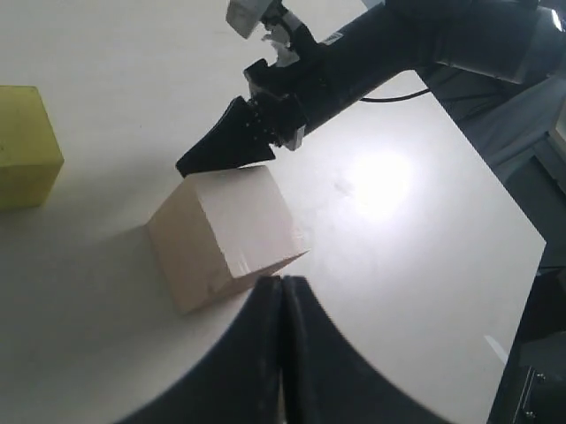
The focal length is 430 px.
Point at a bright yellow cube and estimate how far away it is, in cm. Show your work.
Pixel: (30, 152)
Opposite edges: (31, 87), (31, 206)
Size in the image = 206 - 87 = 119 px
Real size ≈ 8.1 cm
Depth = focal length × real size / size in the image = 430 × 8.1 / 119 = 29.3 cm
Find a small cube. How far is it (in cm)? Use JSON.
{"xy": [223, 233], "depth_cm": 29.4}
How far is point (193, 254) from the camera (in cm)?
31.0
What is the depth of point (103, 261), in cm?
32.4
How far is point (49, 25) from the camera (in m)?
0.405
